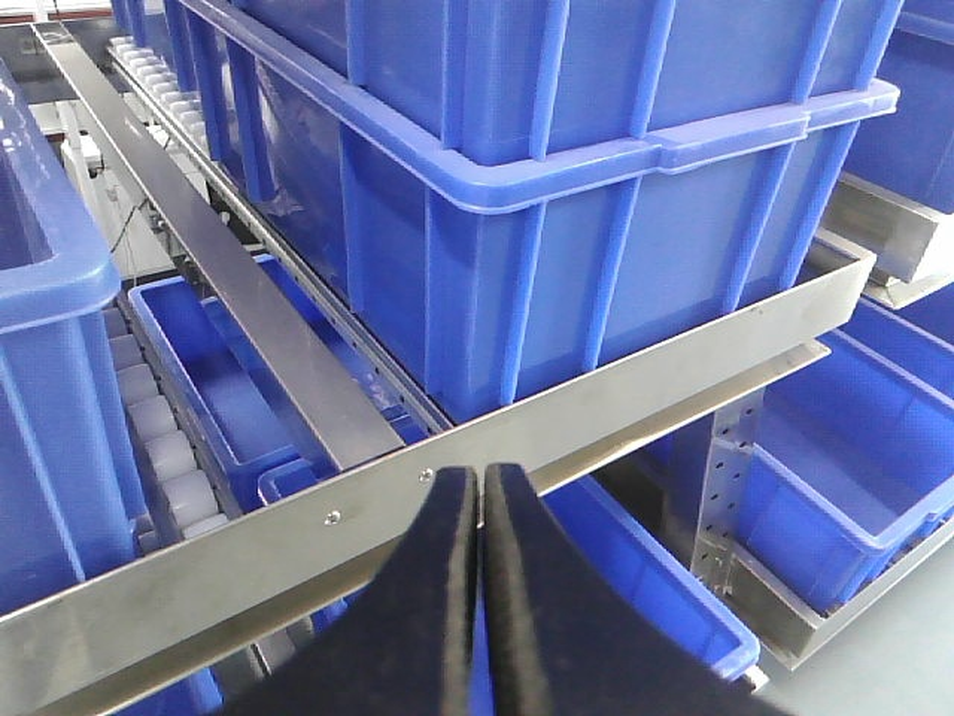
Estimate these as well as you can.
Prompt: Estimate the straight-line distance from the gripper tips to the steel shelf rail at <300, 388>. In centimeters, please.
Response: That's about 33.3 cm.

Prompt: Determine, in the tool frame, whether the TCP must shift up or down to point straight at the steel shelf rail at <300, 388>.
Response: Move the gripper down.

